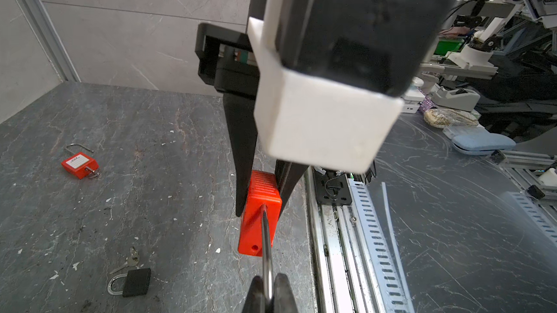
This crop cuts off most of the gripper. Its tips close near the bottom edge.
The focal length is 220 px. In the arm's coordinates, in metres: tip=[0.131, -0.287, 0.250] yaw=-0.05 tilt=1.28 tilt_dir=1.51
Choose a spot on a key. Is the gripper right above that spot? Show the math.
Key: pixel (133, 259)
Going straight down, the gripper lands: below the image
Gap right in the image ~ -0.190 m
Gap up in the image ~ 0.120 m
Image right, in the arm's axes = (cos(yaw), sin(yaw)) = (cos(-0.05), sin(-0.05)) = (0.999, -0.050)
Image up, in the arm's axes = (-sin(yaw), cos(yaw)) = (0.050, 0.999)
Move = gap right * image right + gap up * image up = -0.190 * (0.999, -0.050) + 0.120 * (0.050, 0.999) = (-0.184, 0.129) m
Goal = tip + move = (0.131, -0.287) + (-0.184, 0.129) = (-0.053, -0.158) m
Distance to move = sqrt((-0.184)**2 + 0.129**2) = 0.225 m
Lined up (within 0.02 m)? 0.225 >= 0.02, so no
